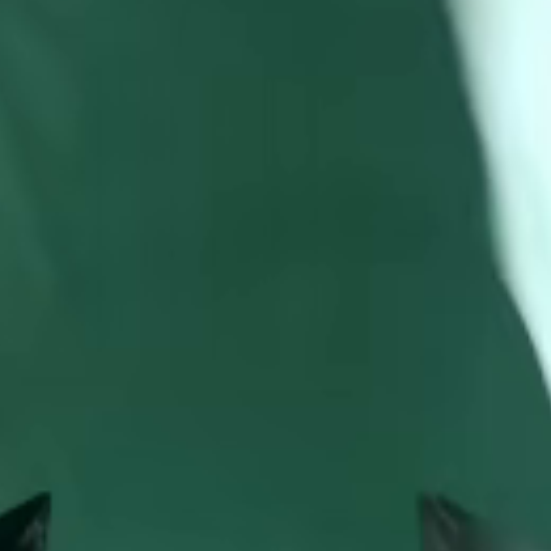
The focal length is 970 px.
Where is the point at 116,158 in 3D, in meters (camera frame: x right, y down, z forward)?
(-0.050, -0.037, 0.305)

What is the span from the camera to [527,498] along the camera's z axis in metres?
0.294

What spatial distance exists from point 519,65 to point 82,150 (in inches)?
5.24

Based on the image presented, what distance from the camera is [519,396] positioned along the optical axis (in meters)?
0.291

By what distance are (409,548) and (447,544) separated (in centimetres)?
13.3

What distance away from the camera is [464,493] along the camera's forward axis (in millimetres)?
298

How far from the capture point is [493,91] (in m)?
0.279

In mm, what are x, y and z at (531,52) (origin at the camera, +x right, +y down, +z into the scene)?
(69, -60, 271)

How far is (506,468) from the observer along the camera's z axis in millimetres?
294

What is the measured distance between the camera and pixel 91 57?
11.91 inches

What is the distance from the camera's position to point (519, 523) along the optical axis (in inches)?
11.62

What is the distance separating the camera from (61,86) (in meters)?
0.306

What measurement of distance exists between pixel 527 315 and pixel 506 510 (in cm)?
6.0

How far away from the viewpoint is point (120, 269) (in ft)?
1.014

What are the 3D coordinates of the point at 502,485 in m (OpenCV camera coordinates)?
(0.069, 0.064, 0.295)
